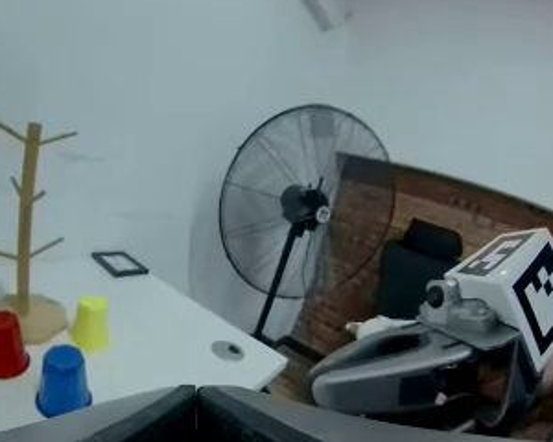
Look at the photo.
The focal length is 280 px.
In terms of distance to the camera, between the tree located at (23, 223) and the spot at (406, 129) the larger belongs to the spot at (406, 129).
Looking through the camera, the spot at (220, 168) is about 1133 mm away.
The camera sees the spot at (262, 367) at a depth of 493 mm.
The spot at (242, 6) sits 997 mm from the camera.
The distance between the lens and the spot at (43, 96) is 481 mm.
Of the spot at (80, 87) and the spot at (334, 13), the one with the larger depth is the spot at (334, 13).
